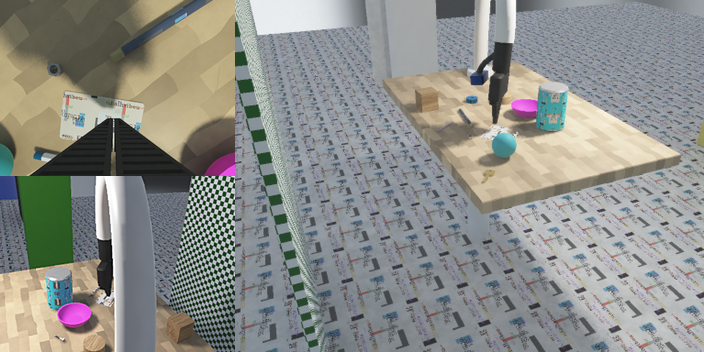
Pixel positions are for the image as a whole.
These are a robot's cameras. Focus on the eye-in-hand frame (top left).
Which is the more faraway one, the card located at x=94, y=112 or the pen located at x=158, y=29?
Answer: the card
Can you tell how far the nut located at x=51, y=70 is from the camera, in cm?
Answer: roughly 11.9 centimetres
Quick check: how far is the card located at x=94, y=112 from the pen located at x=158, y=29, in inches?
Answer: roughly 4.0 inches
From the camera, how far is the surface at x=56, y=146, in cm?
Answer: roughly 13.1 centimetres
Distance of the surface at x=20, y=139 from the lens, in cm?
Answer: roughly 13.3 centimetres
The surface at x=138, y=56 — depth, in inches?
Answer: roughly 4.5 inches
